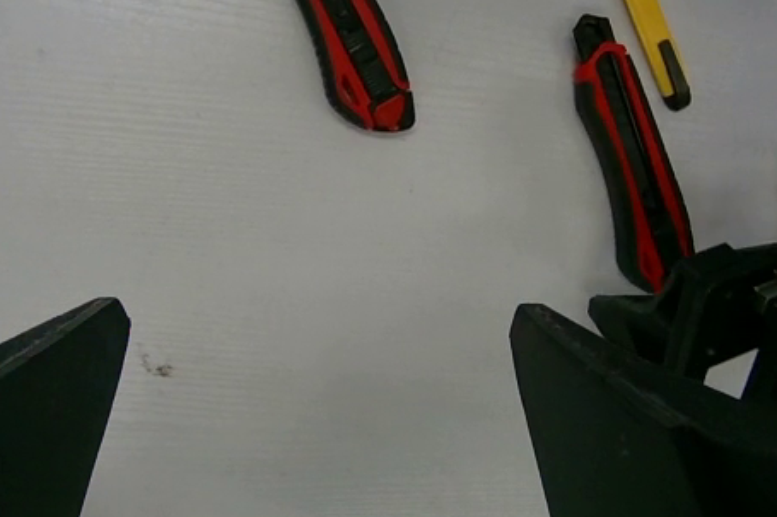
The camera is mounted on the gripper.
end effector lateral offset to the yellow utility knife seen at (663, 53) (millimetres): right: 170
the yellow utility knife seen at (663, 53) z distance from camera (millimetres): 342
gap fingertips the red-and-black utility knife seen at (368, 84) (millimetres): 187
